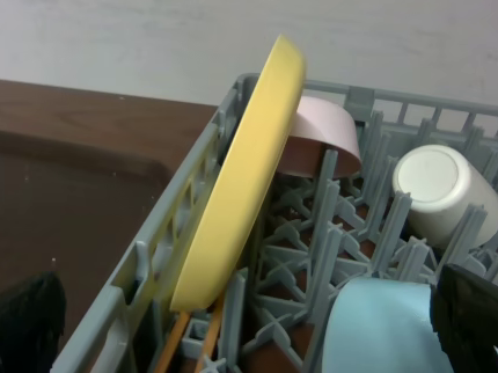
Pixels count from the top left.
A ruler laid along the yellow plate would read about 145 mm.
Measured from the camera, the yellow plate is 165 mm away.
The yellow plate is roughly 22 mm across.
